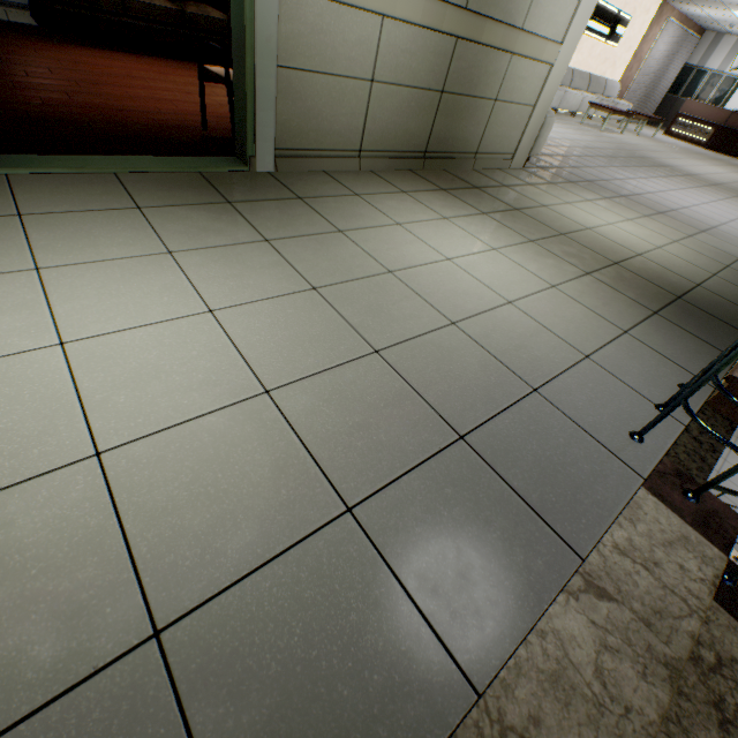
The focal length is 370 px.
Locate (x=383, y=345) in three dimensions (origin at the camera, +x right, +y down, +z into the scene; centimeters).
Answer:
(6, -10, 160)

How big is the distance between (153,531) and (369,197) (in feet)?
8.71

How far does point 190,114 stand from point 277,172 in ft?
4.66

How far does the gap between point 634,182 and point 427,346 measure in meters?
6.22

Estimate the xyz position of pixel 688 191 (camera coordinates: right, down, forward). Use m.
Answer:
(5.32, -2.94, 6.13)

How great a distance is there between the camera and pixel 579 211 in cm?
384

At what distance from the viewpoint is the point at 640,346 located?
6.79 feet

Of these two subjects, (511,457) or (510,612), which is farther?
(511,457)

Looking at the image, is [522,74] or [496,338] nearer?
[496,338]

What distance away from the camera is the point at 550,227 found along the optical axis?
3.25m

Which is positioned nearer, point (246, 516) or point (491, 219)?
point (246, 516)

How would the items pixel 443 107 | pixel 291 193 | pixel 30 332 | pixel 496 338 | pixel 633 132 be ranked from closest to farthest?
pixel 30 332 < pixel 496 338 < pixel 291 193 < pixel 443 107 < pixel 633 132

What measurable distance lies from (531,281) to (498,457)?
1506 mm

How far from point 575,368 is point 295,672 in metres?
1.66

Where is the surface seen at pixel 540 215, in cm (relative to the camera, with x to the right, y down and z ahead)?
(161, -144, 346)

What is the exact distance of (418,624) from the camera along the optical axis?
881 mm

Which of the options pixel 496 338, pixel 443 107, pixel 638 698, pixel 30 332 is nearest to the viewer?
pixel 638 698

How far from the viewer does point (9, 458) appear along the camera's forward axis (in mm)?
958

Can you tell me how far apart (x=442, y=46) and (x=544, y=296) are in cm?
238

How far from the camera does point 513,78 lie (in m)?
3.72

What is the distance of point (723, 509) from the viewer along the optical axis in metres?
1.34

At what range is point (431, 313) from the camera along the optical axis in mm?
1869

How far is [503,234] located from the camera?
9.46 feet
